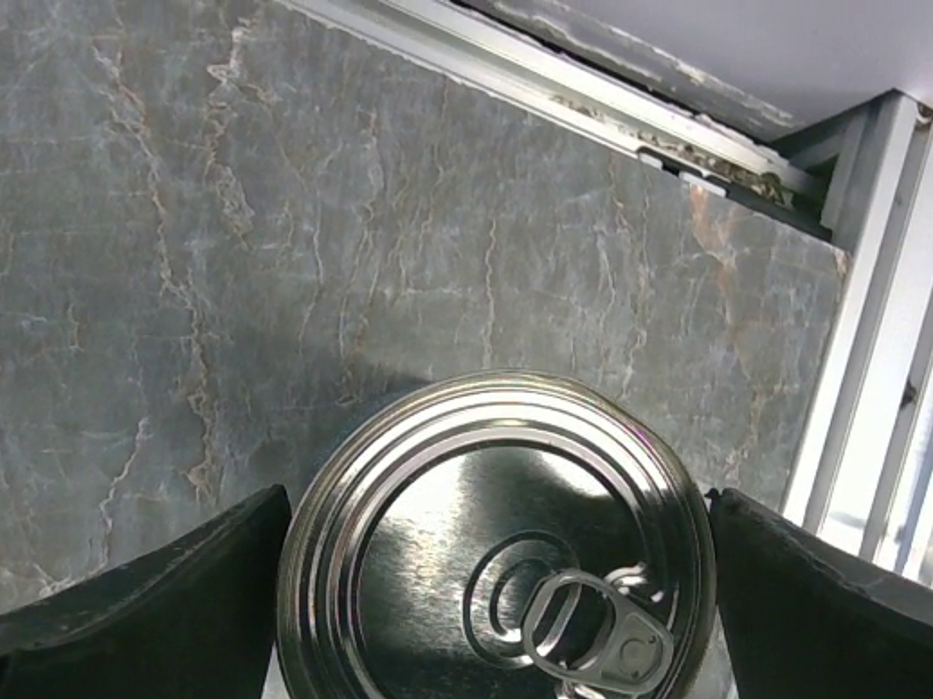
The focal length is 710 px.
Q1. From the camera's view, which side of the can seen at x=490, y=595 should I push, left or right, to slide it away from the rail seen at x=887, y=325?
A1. Right

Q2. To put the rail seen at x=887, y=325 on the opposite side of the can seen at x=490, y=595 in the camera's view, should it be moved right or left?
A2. Left

